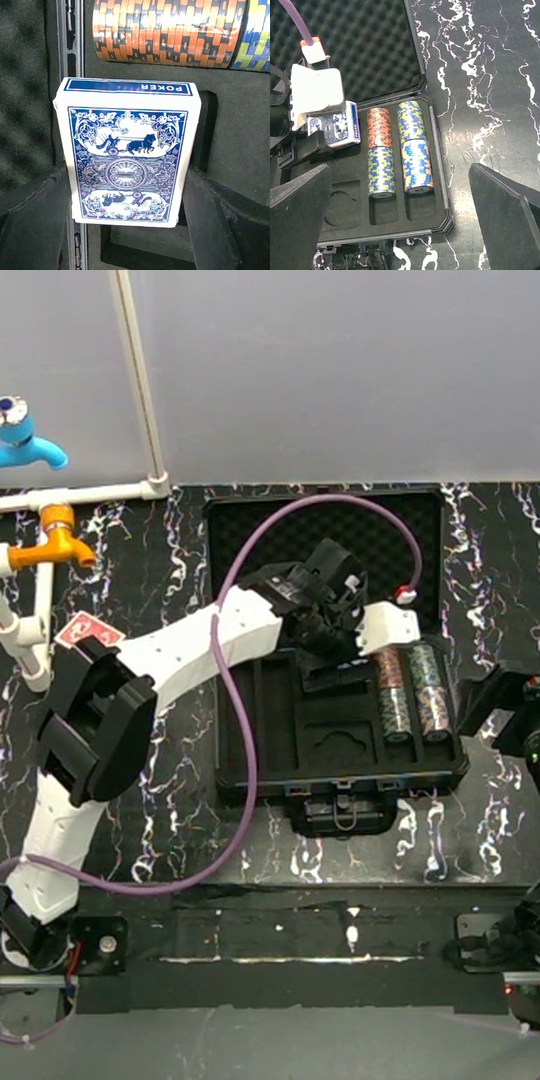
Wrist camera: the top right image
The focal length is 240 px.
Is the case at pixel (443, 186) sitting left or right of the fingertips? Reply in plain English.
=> The case at pixel (443, 186) lies to the gripper's right.
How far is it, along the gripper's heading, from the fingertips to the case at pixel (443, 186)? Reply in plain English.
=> The gripper's remaining advance to be level with the case at pixel (443, 186) is 7.5 cm.
